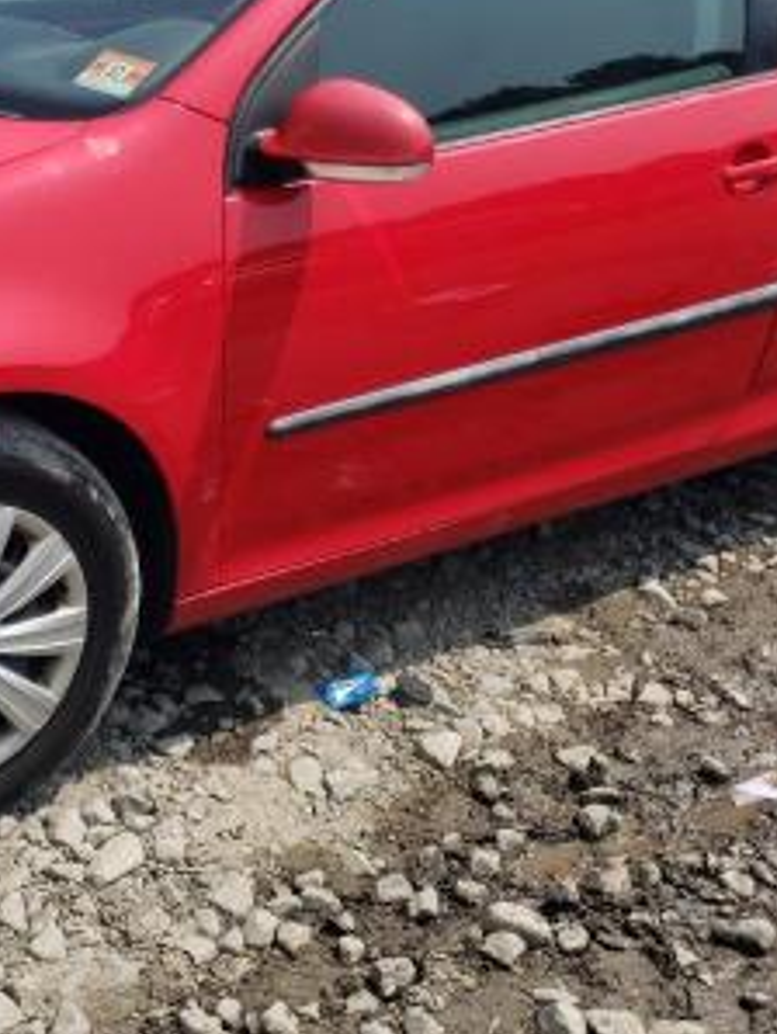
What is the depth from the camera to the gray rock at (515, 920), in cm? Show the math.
Edges: (487, 907), (551, 934)
Real span across the view ≈ 10.8 cm
Span in pixels = √((551 − 487)² + (934 − 907)²) = 69 px
Focal length ≈ 1810 px
Distance from the camera = focal length × real span / span in pixels = 1810 × 10.8 / 69 = 283.3 cm
